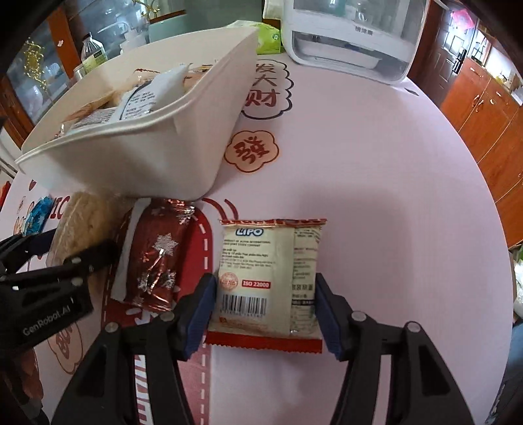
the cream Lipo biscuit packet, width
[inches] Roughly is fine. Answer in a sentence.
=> Edge to edge, the cream Lipo biscuit packet spans 2 inches.
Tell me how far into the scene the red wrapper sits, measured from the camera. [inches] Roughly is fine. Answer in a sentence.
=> By my estimate, the red wrapper is 5 inches from the camera.
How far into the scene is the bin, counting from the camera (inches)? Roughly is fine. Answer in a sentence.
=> Looking through the camera, the bin is about 4 inches away.
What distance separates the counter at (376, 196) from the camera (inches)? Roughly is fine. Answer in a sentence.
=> The counter is at a depth of 6 inches.
